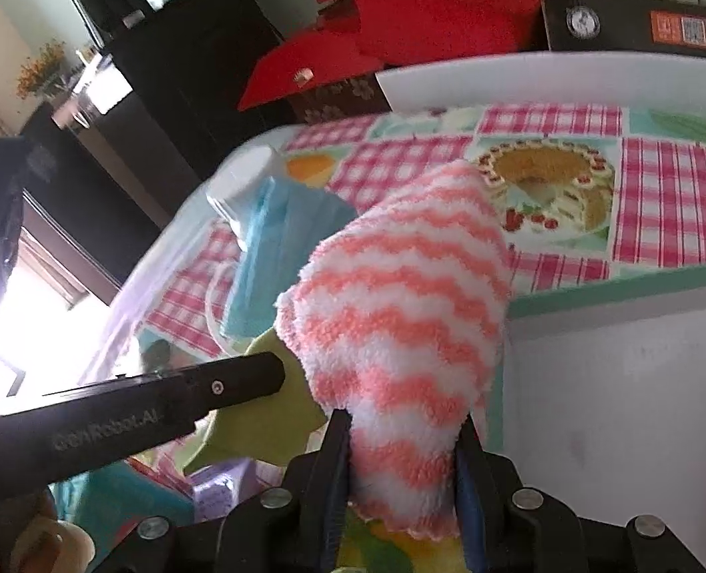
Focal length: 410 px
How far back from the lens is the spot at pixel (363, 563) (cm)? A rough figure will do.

16 cm.

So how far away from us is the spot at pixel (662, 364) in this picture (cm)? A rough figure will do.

15 cm.

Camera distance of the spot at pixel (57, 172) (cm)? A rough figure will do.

56 cm.

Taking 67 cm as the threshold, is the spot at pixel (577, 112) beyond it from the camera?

No.

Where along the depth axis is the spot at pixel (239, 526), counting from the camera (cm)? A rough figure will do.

7 cm.

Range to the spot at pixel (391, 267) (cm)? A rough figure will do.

13 cm.

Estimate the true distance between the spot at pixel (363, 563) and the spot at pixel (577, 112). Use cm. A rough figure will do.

35 cm.

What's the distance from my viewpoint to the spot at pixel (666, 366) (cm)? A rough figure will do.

14 cm.

